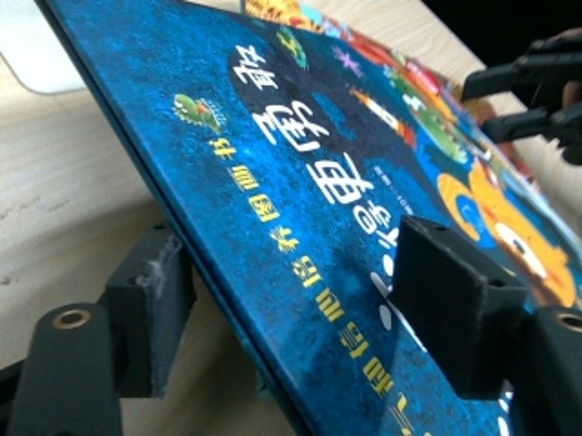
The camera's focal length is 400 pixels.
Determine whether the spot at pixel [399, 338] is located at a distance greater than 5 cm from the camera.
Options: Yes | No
Yes

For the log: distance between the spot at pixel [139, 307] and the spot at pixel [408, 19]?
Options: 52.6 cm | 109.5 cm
52.6 cm

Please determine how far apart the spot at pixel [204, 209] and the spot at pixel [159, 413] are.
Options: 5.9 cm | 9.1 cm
9.1 cm

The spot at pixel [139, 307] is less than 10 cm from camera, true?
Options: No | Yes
Yes

